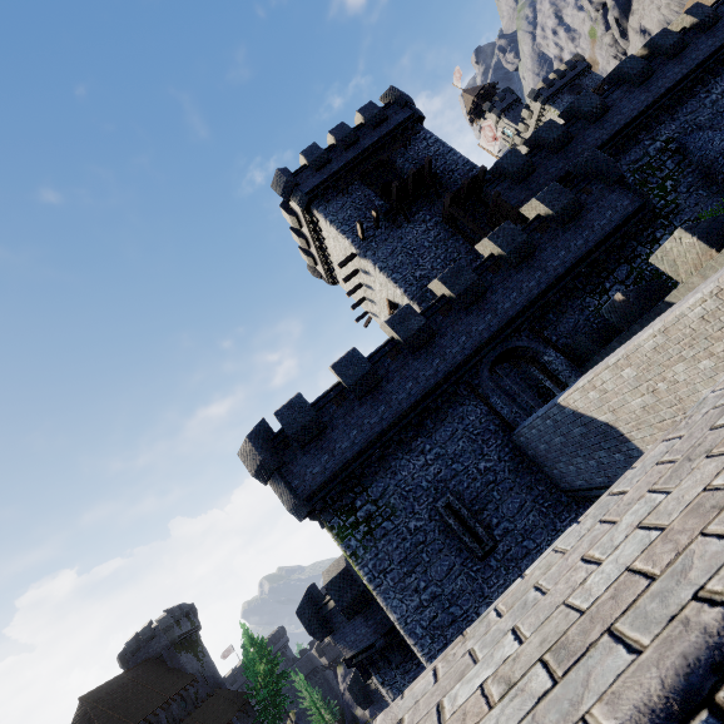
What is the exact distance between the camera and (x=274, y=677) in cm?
5404

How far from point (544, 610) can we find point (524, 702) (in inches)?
12.5

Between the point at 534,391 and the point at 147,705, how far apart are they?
166 feet

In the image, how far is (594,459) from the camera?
10.8 meters

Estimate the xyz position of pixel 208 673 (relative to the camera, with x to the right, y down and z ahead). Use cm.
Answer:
(-2023, 4104, 5275)

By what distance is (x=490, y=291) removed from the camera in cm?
1751

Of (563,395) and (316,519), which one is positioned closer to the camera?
(563,395)

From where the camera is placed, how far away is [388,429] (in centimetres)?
1605

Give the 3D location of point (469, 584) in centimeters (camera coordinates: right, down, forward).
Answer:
(383, 790, 1429)

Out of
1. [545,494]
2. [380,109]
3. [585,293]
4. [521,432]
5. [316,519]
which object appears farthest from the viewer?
[380,109]

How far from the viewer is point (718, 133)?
2130cm

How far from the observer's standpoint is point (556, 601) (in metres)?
1.08

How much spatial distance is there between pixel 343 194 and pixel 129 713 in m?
53.0

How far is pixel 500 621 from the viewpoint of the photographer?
1258 mm

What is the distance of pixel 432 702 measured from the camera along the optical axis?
1148 millimetres

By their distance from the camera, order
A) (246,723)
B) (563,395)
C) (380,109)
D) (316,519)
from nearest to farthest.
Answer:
1. (563,395)
2. (316,519)
3. (380,109)
4. (246,723)

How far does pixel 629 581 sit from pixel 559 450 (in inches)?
507

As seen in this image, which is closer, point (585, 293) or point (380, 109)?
point (585, 293)

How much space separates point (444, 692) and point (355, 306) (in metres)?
30.5

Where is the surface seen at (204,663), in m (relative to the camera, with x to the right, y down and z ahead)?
(-21.01, 40.26, 53.46)

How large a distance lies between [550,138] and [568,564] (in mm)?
27141

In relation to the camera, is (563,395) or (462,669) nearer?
(462,669)

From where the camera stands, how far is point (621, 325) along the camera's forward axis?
42.3 feet
